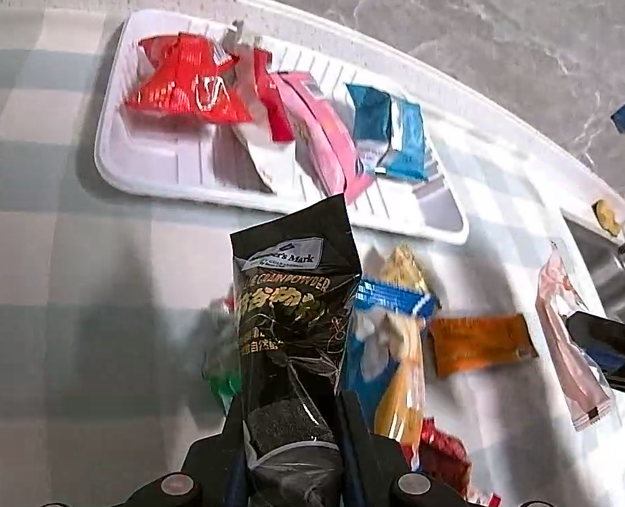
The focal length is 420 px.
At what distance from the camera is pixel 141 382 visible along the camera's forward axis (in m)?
0.173

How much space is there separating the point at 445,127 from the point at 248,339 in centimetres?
45.9

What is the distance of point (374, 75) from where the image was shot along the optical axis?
39.5cm

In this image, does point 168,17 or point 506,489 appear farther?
point 168,17

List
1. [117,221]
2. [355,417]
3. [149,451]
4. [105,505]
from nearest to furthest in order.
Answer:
[355,417], [105,505], [149,451], [117,221]

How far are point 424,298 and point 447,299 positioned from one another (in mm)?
92

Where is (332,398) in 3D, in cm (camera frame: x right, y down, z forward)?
(0.5, 3.5, 9.8)

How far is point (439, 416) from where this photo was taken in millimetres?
252

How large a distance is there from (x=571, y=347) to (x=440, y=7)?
0.340 m

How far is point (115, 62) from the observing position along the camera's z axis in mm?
234

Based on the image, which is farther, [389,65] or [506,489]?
[389,65]

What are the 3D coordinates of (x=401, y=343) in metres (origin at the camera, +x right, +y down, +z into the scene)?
(0.047, 0.047, 0.213)

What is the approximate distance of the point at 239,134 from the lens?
26.3 cm

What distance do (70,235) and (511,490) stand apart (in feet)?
1.109

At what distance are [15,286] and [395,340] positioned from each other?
0.194 metres

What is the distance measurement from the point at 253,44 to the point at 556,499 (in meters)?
0.447

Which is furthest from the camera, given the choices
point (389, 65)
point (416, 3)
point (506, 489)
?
point (389, 65)

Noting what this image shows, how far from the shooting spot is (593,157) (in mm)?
680

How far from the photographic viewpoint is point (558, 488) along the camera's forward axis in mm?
281

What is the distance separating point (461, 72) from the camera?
44.8 cm

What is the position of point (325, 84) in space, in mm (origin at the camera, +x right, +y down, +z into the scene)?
(13, -162, 378)

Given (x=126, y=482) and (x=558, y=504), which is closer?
(x=126, y=482)

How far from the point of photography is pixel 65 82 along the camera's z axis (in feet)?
0.785
